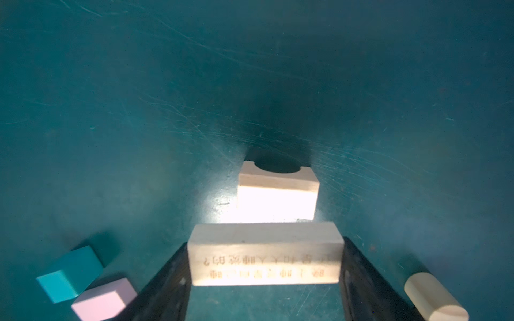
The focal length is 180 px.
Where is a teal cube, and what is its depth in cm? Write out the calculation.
Pixel: (72, 273)
Opposite edges: (60, 258), (83, 290)
Span in the image = √((83 − 60)² + (290 − 258)²) = 39 px
Physical span ≈ 3.7 cm
Distance from the camera = focal length × physical span / span in the image = 180 × 3.7 / 39 = 17.1 cm
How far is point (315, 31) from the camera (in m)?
0.132
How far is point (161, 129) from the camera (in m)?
0.158
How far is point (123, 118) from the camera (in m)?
0.158
